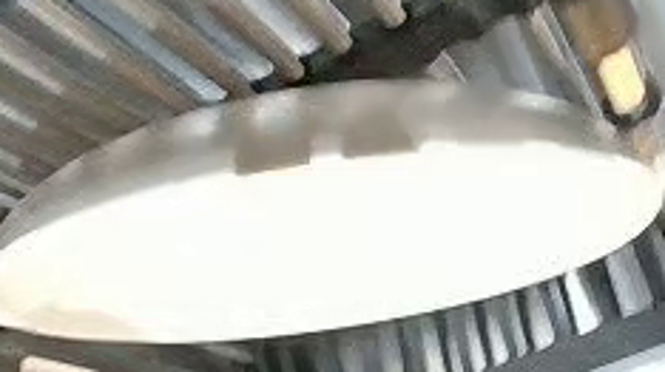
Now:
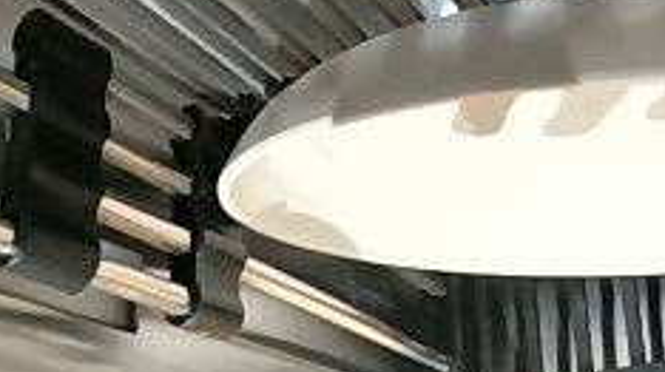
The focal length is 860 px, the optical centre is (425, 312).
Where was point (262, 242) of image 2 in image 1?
[47, 341]
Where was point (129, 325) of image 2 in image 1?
out of view
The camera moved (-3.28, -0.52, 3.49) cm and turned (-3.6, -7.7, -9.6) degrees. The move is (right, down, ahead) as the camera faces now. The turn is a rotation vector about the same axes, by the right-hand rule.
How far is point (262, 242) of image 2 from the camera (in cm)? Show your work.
Same point in image 1: (47, 341)
Lens distortion: small
Without the rotation = (47, 341) rotated by (3.6, 7.7, 9.6) degrees = (182, 236)
Parallax in x = 182 - 262 = -80 px
Pixels from centre = 182 - 425 = -243 px
Depth = (focal length × move right - pixels from centre × move ahead) / parallax = (860 × (-3.28) - (-243) × 3.49) / (-80) = (-2820.8 - (-848.07)) / (-80) = -1972.73 / (-80) = 24.7 cm
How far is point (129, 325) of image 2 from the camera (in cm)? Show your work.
Same point in image 1: out of view, so can't triangulate
Depth ≈ 22.7 cm
